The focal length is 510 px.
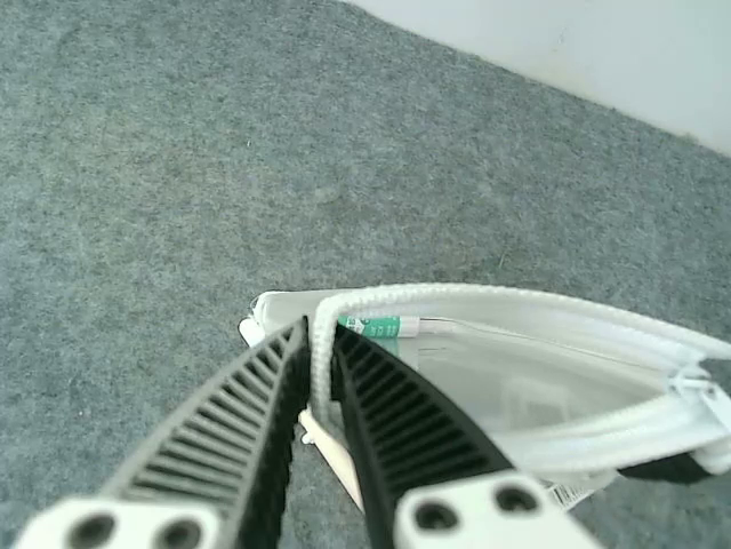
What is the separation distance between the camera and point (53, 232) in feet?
1.065

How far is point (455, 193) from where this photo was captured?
0.391m

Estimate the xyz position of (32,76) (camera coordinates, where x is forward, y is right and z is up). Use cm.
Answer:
(36.8, -23.7, 14.5)

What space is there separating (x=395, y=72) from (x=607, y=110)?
18.5cm

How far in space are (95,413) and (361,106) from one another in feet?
0.932

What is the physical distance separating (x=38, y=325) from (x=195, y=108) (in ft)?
0.604

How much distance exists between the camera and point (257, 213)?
0.354m

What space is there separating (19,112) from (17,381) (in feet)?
0.616

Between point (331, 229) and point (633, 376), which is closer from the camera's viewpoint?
point (633, 376)

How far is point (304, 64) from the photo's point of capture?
416 mm

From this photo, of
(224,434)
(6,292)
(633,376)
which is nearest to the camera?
(224,434)

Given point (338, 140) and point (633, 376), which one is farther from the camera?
point (338, 140)

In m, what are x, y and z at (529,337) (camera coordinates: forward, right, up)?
(0.181, 0.058, -0.020)

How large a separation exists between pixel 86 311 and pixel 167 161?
116 mm

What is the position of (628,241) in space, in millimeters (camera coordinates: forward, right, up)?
(402, 205, 30)

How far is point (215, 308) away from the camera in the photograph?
0.323m

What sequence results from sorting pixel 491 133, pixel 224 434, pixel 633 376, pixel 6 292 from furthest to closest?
pixel 491 133 > pixel 6 292 > pixel 633 376 > pixel 224 434

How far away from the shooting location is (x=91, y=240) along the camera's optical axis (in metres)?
0.327

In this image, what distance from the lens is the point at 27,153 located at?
343 millimetres

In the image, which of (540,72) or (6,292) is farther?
(540,72)

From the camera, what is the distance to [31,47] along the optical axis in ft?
1.241

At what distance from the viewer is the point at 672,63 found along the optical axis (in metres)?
0.406

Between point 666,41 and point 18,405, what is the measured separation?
1.643 ft
